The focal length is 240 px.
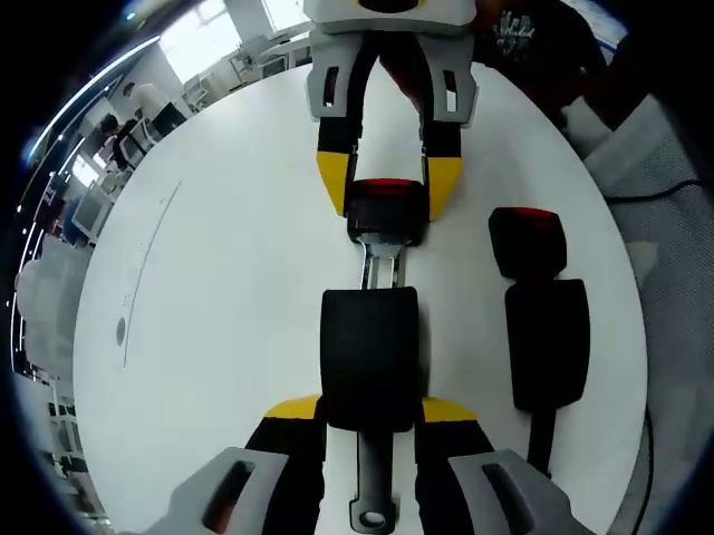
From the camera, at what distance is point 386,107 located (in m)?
0.228

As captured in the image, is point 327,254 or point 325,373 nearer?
point 325,373

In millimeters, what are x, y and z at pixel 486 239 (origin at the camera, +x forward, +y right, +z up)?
(150, 83, 33)

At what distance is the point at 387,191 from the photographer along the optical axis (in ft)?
0.465

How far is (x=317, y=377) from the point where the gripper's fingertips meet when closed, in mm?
41

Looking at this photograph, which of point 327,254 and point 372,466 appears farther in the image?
point 327,254

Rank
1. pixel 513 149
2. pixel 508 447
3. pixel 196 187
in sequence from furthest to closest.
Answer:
1. pixel 196 187
2. pixel 513 149
3. pixel 508 447

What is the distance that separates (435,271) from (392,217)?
0.044 meters

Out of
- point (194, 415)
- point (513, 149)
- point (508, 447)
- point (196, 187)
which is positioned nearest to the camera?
point (508, 447)

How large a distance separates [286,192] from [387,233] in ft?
0.378

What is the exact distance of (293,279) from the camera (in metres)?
0.162

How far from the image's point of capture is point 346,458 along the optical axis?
11.5cm

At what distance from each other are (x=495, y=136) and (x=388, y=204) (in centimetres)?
17.0

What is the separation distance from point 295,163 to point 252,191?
5.2 centimetres

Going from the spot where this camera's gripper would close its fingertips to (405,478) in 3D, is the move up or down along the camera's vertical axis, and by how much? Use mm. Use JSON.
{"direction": "down", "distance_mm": 57}

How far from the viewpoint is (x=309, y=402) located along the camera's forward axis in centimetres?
9.2

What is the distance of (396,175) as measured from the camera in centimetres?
18.1

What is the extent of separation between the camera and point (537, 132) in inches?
7.37

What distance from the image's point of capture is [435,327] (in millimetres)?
136

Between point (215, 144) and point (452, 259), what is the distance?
403 millimetres

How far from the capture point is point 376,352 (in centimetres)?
10.8

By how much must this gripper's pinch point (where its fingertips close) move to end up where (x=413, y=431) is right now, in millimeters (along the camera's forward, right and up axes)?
(0, 22, -26)

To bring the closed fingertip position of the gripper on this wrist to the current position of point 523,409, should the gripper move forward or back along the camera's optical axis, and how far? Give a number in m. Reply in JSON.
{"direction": "back", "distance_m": 0.019}

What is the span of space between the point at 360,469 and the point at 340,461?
1.6 cm

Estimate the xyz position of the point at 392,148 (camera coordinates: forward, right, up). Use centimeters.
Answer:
(19.5, 2.2, 12.9)

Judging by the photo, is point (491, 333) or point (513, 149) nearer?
point (491, 333)

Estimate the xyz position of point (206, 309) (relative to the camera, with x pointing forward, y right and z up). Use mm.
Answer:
(166, -138, -20)
